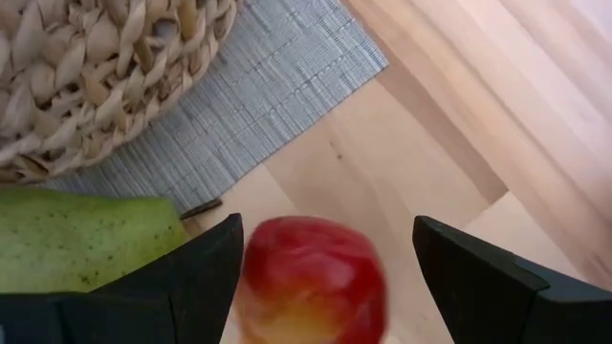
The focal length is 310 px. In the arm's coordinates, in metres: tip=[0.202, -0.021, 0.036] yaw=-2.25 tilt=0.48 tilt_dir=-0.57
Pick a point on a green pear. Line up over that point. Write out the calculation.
Green pear: pixel (86, 239)
Where the gripper would land: (332, 225)
Gap right in the image: about -0.093 m
Gap up in the image: about -0.006 m
Image right, in the arm's axes = (cos(yaw), sin(yaw)) = (cos(-2.25), sin(-2.25)) = (-0.628, -0.778)
Image up, in the arm's axes = (-sin(yaw), cos(yaw)) = (0.778, -0.628)
Move = gap right * image right + gap up * image up = -0.093 * (-0.628, -0.778) + (-0.006) * (0.778, -0.628) = (0.054, 0.076) m
Target = tip + move = (0.202, -0.021) + (0.054, 0.076) = (0.256, 0.055) m
Length of the move = sqrt(0.054^2 + 0.076^2) = 0.093 m
Lined up to begin with (within 0.02 m)? 0.093 >= 0.02, so no
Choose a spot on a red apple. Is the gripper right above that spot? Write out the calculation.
Red apple: pixel (314, 279)
Where the gripper would land: (332, 225)
Gap right in the image: about -0.007 m
Gap up in the image: about -0.018 m
Image right, in the arm's axes = (cos(yaw), sin(yaw)) = (cos(-2.25), sin(-2.25)) = (-0.628, -0.778)
Image up, in the arm's axes = (-sin(yaw), cos(yaw)) = (0.778, -0.628)
Move = gap right * image right + gap up * image up = -0.007 * (-0.628, -0.778) + (-0.018) * (0.778, -0.628) = (-0.010, 0.017) m
Target = tip + move = (0.202, -0.021) + (-0.010, 0.017) = (0.192, -0.004) m
Length of the move = sqrt((-0.010)^2 + 0.017^2) = 0.01972 m
Lined up (within 0.02 m)? 0.01972 < 0.02, so yes
